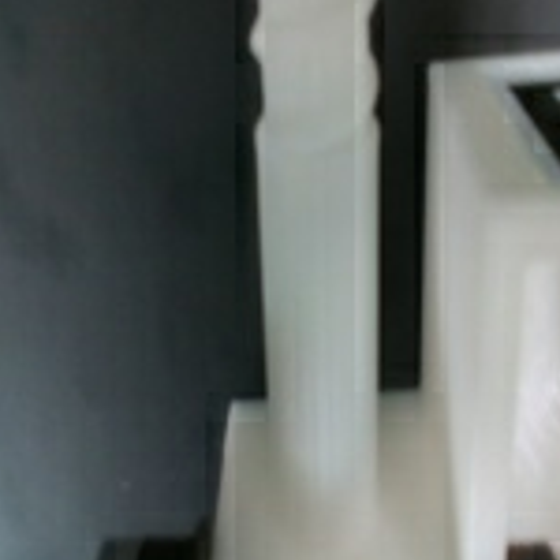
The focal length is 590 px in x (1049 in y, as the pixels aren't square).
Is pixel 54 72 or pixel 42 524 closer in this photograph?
pixel 54 72

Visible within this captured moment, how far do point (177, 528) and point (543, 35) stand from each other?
11.7 centimetres

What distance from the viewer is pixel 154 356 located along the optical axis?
0.506ft

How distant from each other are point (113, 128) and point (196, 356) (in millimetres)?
38

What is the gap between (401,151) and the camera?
5.50 inches

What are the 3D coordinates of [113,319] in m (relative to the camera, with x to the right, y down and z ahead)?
(-0.042, 0.006, 0.152)

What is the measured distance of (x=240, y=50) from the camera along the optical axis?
0.449ft

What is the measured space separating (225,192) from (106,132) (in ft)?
0.10

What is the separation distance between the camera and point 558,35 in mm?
132

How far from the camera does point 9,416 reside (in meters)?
0.16

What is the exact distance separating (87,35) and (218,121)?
32 mm

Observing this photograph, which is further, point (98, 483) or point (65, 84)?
point (98, 483)

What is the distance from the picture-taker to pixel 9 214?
14.7 centimetres

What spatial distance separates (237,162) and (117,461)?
5.8 cm

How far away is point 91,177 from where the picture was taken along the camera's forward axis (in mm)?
145

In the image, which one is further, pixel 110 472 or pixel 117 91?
pixel 110 472

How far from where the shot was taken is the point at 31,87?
14.1cm

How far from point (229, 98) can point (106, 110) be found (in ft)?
0.10

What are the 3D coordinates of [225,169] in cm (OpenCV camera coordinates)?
(-1.3, -1.5, 14.3)

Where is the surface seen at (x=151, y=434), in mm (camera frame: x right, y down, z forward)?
(-34, 23, 159)

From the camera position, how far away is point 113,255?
5.86 inches
